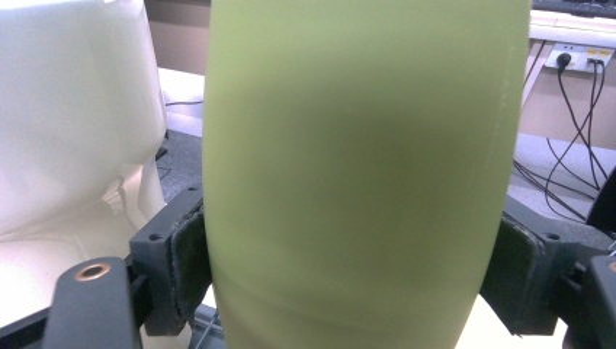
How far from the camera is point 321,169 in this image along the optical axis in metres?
0.053

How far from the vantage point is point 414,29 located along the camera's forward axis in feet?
0.149

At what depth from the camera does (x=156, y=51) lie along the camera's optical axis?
1557 millimetres

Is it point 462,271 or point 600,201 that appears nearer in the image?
point 462,271

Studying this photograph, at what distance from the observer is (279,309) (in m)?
0.067

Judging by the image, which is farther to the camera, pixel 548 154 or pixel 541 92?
pixel 548 154

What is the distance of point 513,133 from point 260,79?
1.71 inches

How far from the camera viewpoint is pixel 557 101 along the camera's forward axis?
1.165 meters

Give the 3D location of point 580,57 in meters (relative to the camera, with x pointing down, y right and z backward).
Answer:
(-0.397, 0.926, -1.065)

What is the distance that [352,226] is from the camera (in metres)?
0.056

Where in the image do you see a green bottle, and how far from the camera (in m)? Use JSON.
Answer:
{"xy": [363, 175], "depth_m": 0.052}

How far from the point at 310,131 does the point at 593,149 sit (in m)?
1.593

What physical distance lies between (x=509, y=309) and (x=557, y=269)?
15mm

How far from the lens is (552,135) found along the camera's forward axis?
1236 millimetres

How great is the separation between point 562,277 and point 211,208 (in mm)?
78

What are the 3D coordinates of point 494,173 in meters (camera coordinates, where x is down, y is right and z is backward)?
(0.000, 0.033, -0.055)

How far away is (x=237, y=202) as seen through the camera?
6.2 cm

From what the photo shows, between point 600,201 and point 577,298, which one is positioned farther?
point 600,201
